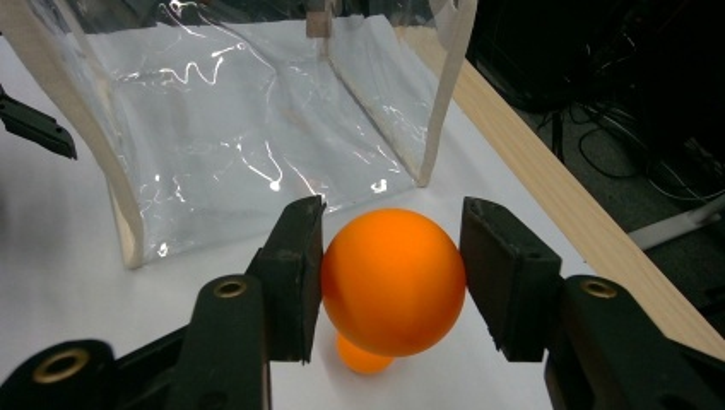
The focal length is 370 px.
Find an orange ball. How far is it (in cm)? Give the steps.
Location: (394, 274)
Opposite edges: (393, 209), (393, 356)
Size in the image = 356 - 209 = 147 px
Real size ~ 3.5 cm
Depth = focal length * real size / size in the image = 370 * 3.5 / 147 = 8.8 cm
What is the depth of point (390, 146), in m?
0.368
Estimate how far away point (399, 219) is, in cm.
9.2
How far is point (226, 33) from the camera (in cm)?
37.6
